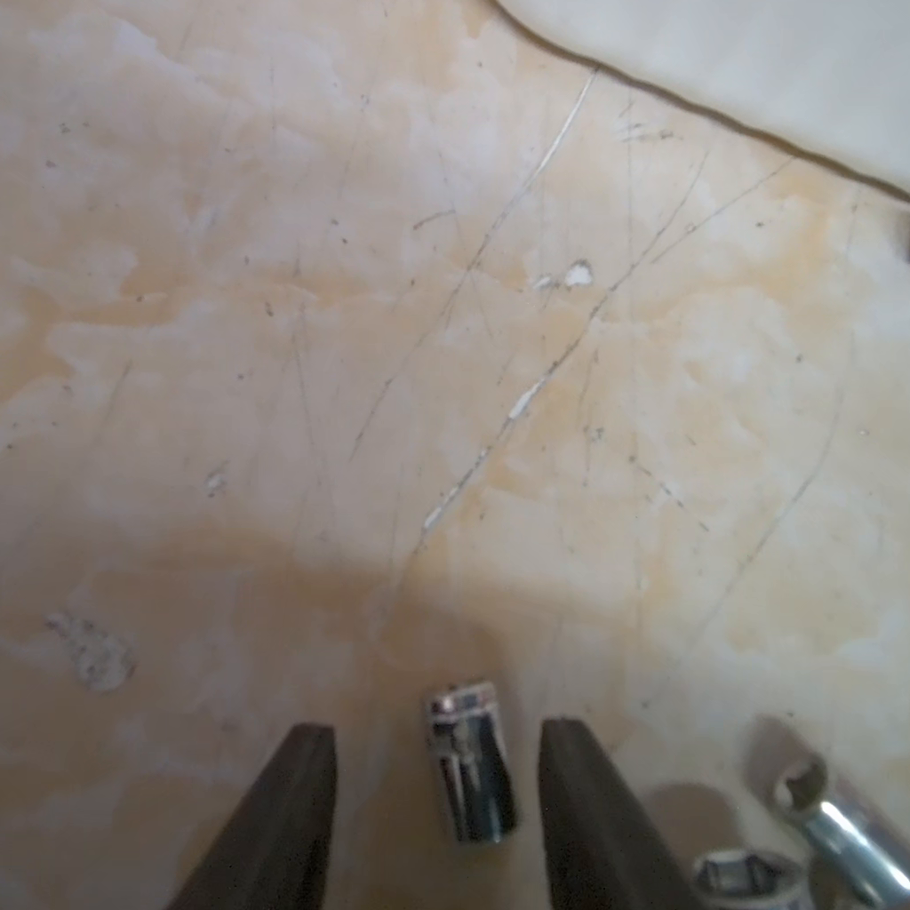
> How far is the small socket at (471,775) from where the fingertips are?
0.8 centimetres
